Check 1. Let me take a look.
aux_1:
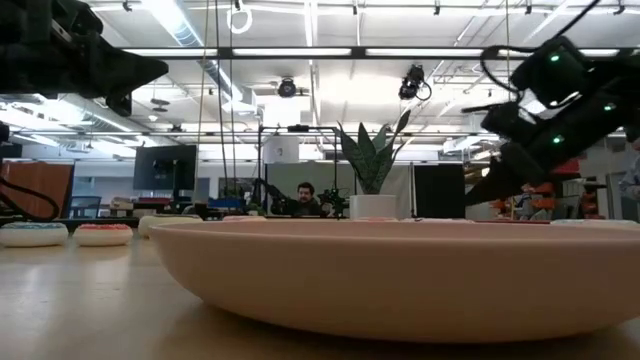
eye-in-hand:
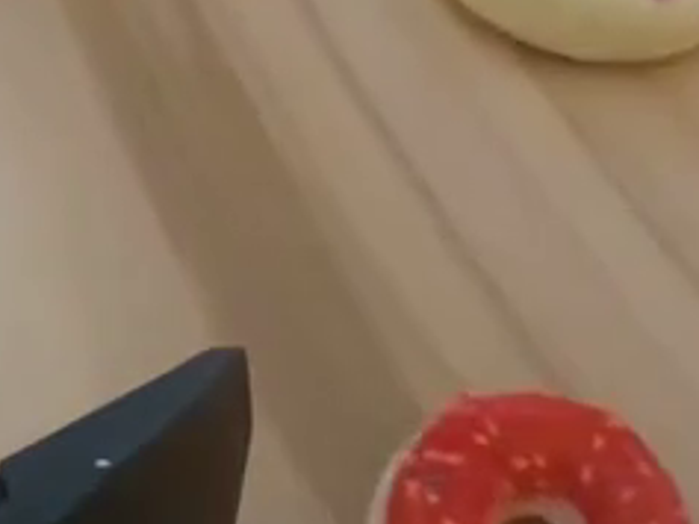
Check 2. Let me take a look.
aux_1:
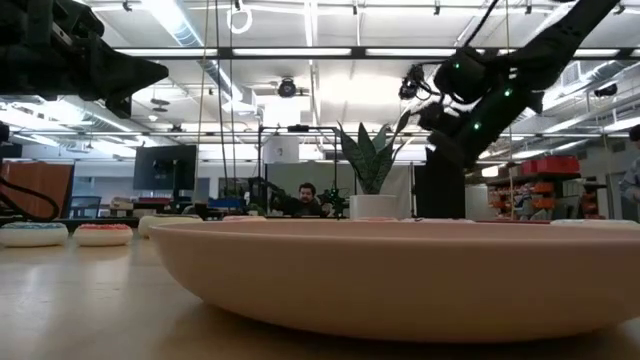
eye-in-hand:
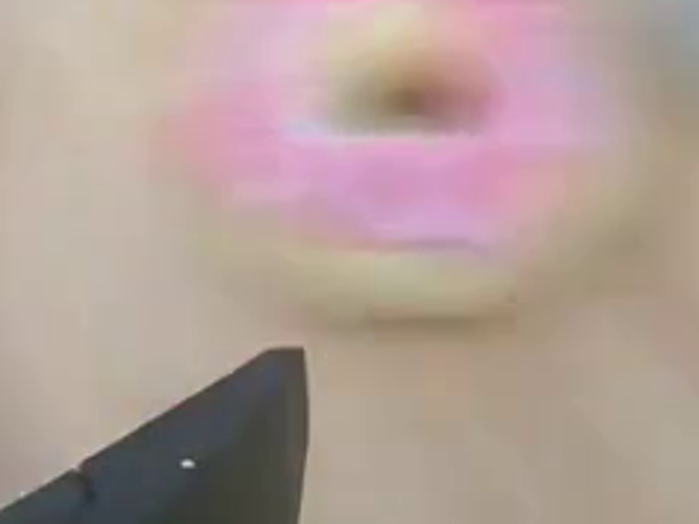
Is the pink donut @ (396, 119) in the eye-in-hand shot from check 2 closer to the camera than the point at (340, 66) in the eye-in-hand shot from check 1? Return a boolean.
True

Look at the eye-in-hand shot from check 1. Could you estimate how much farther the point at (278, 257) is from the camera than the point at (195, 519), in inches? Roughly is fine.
Roughly 4 inches

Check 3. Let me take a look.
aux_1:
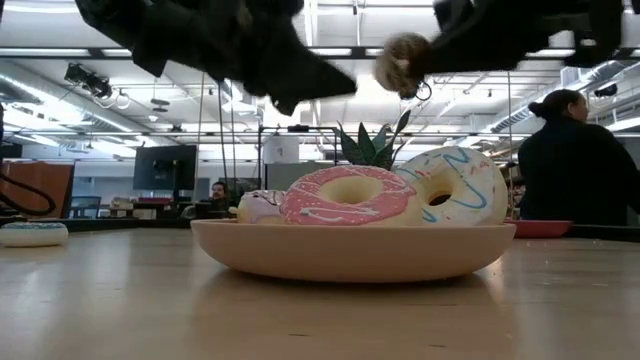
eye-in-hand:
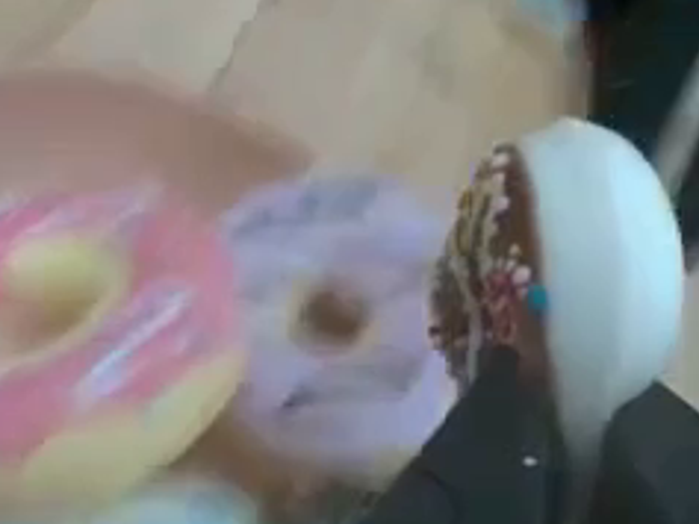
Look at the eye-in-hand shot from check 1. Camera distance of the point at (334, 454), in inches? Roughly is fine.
Roughly 7 inches

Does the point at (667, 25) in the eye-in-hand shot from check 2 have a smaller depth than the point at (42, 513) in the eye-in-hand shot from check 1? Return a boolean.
False

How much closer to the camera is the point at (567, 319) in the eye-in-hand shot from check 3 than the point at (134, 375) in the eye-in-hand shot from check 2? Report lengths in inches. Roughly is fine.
4 inches

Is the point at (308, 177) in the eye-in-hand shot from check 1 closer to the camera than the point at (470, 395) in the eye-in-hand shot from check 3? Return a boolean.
False

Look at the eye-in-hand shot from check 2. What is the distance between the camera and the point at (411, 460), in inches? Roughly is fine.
Roughly 7 inches

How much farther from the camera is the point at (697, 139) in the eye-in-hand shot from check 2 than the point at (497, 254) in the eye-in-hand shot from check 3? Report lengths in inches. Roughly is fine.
4 inches

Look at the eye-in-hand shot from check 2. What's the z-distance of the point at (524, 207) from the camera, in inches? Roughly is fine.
Roughly 7 inches

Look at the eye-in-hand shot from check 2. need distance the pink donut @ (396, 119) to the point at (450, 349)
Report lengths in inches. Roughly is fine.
Roughly 2 inches

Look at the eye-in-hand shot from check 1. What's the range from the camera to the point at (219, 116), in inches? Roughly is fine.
Roughly 8 inches

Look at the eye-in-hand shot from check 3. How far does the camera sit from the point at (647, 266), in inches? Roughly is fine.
Roughly 4 inches

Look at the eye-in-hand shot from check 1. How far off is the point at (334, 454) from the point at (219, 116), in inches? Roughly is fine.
Roughly 3 inches

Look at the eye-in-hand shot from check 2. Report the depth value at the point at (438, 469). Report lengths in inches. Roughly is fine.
Roughly 7 inches

